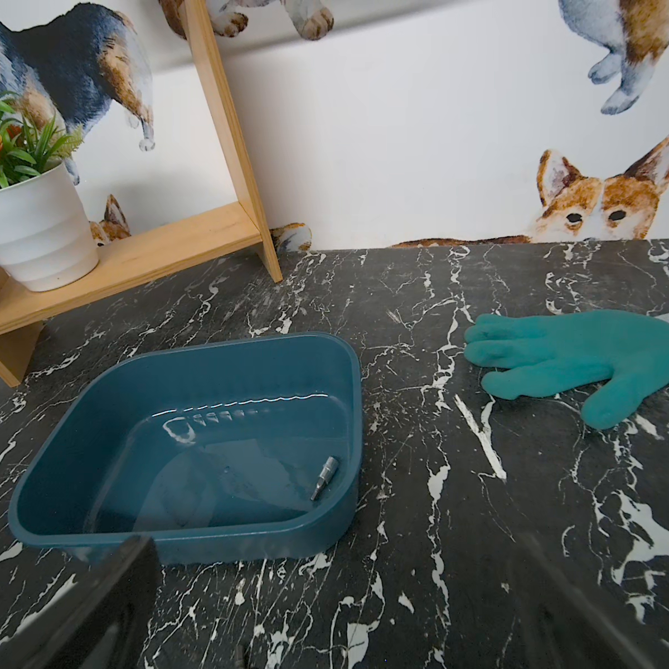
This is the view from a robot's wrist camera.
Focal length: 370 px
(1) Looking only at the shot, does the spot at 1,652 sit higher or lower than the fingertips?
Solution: In the shot, the spot at 1,652 appears lower than the fingertips.
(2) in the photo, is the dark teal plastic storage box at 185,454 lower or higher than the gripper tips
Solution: The dark teal plastic storage box at 185,454 is higher in the photo.
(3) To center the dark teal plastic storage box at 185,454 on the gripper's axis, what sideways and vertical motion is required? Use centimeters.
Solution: The sideways and vertical offset from the gripper's axis to the dark teal plastic storage box at 185,454 is 13.7 cm left and 15.1 cm down.
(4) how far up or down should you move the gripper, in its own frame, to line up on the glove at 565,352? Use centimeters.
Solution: The TCP, moving up or down in gripper coordinates to center on the glove at 565,352, needs to go 6.7 cm down.
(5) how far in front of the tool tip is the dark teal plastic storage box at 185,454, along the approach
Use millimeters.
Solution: The dark teal plastic storage box at 185,454: 197 mm.
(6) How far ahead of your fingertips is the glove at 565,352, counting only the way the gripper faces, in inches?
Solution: Roughly 8.9 in.
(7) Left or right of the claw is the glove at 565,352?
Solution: Should be right.
